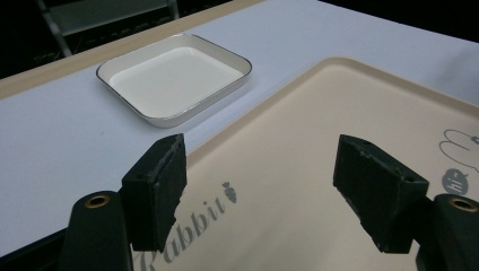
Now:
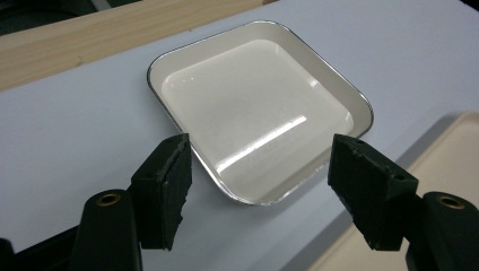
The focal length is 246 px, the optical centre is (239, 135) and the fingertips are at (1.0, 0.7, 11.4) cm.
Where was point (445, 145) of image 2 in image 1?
[312, 79]
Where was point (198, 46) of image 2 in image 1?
[133, 54]
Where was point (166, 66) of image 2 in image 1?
[111, 68]
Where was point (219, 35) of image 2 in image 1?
[147, 46]
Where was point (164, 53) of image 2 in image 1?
[108, 60]
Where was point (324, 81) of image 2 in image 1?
[223, 59]
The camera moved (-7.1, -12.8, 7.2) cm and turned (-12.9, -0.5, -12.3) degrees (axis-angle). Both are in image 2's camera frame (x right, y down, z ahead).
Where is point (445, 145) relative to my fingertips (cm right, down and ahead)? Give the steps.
Same point in image 1: (312, 79)
Lens distortion: small
Corrected for the turn = (312, 79) rotated by (12.9, 0.5, 12.3) degrees = (337, 36)
Shift in y = 36 − 145 = -109 px
Pixels from centre = 36 − 135 = -99 px
Depth = (focal length × move down − pixels from centre × move ahead) / shift = (246 × (-12.8) − (-99) × 7.2) / (-109) = (-3148.8 − (-712.8)) / (-109) = -2436 / (-109) = 22.3 cm
Right of the camera ≈ 18.9 cm
Down from the camera ≈ 0.9 cm
From the fingertips = (right, down, depth) − fingertips = (18.9, 0.9, 22.3) − (1.0, 0.7, 11.4) = (17.9, 0.2, 10.9) cm
Between the fingers? no
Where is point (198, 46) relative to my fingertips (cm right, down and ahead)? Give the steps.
Same point in image 1: (133, 54)
Lens distortion: small
Corrected for the turn = (133, 54) rotated by (12.9, 0.5, 12.3) degrees = (151, -37)
Shift in y = -37 − 46 = -83 px
Pixels from centre = -37 − 135 = -172 px
Depth = (focal length × move down − pixels from centre × move ahead) / shift = (246 × (-12.8) − (-172) × 7.2) / (-83) = (-3148.8 − (-1238.4)) / (-83) = -1910.4 / (-83) = 23.0 cm
Right of the camera = (x − centre x) × depth / focal length = (198 − 239) × 23.0 / 246 = -3.8 cm
Down from the camera = (y − centre y) × depth / focal length = (46 − 135) × 23.0 / 246 = -8.3 cm
From the fingertips = (right, down, depth) − fingertips = (-3.8, -8.3, 23.0) − (1.0, 0.7, 11.4) = (-4.8, -9.0, 11.6) cm
Between the fingers? no
